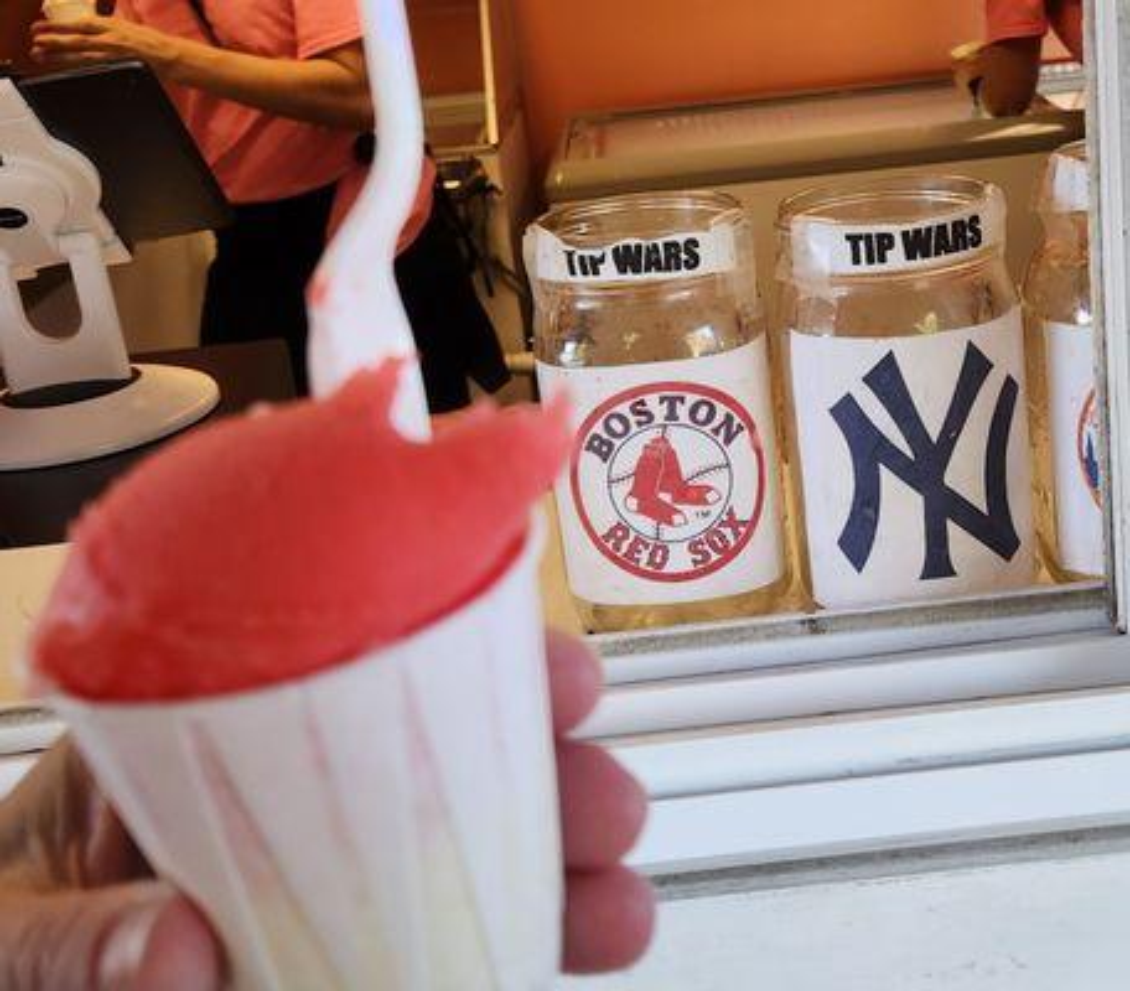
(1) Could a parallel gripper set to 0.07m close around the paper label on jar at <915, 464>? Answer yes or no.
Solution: No
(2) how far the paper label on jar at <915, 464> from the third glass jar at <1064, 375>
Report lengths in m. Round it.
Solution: 0.1
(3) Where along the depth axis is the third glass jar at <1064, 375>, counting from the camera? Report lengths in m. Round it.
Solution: 1.4
